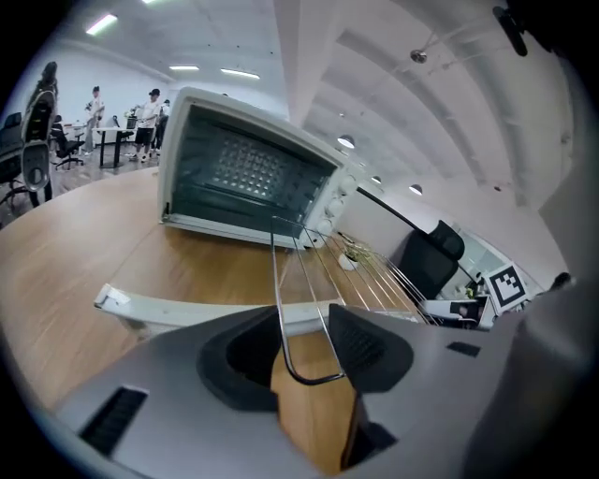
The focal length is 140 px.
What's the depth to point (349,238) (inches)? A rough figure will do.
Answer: 29 in
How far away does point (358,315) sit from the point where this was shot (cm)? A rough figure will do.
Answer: 7 cm
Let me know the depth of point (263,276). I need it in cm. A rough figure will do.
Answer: 26 cm
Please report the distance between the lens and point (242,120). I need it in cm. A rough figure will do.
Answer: 19 cm
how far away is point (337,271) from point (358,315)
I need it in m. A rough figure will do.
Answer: 0.33 m
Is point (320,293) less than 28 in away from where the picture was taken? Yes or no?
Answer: yes
